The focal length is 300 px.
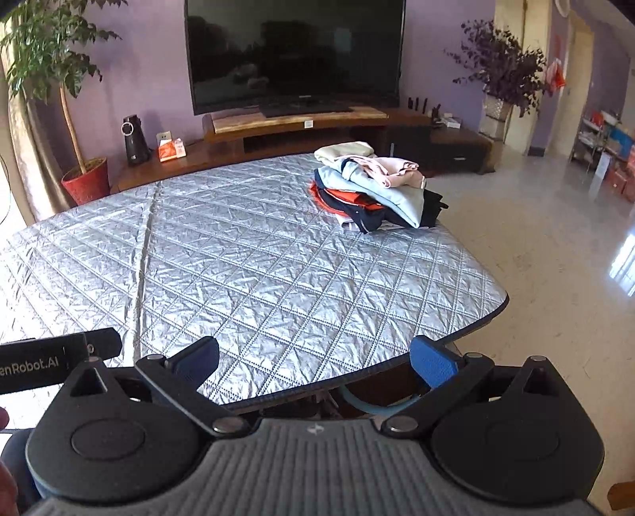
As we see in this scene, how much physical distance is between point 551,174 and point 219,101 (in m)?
2.661

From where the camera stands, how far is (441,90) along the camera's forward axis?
1.533 meters

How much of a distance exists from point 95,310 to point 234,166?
1.649ft

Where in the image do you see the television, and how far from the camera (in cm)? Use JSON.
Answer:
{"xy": [294, 52], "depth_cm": 100.1}

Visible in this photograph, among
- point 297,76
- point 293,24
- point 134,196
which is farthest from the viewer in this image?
point 297,76

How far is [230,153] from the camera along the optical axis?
42.25 inches

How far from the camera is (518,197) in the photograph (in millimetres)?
1486

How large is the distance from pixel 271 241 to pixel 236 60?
949 mm

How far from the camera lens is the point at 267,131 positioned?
1.084 meters

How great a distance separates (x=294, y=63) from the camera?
40.89 inches

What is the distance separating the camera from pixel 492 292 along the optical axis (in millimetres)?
404

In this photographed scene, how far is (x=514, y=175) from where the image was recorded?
5.703ft

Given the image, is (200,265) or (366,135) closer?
(200,265)

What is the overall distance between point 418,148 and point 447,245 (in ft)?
3.470

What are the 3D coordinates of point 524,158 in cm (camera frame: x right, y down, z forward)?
(194.7, -101.7, 210.1)

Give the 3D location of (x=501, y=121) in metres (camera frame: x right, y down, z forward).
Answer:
(1.185, -0.934, 1.442)

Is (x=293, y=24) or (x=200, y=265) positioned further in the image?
(x=293, y=24)

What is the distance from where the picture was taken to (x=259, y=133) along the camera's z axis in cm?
107.3
